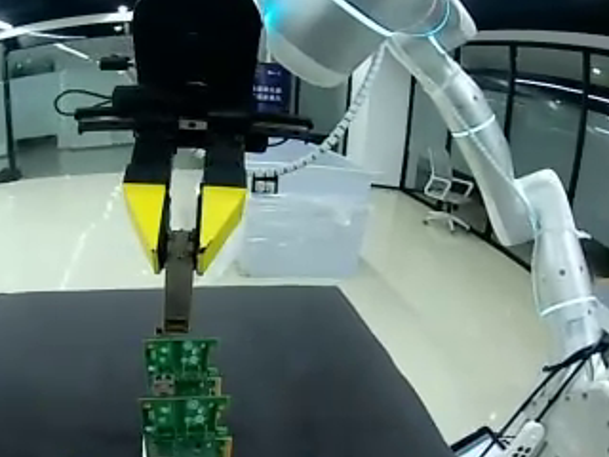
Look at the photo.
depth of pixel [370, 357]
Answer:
60.9 centimetres
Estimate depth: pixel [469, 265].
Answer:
368.0 centimetres
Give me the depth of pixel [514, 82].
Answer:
407.2 centimetres
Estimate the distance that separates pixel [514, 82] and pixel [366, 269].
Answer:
312.0 centimetres
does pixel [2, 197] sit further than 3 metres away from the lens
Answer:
Yes
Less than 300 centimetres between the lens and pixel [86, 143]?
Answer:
No
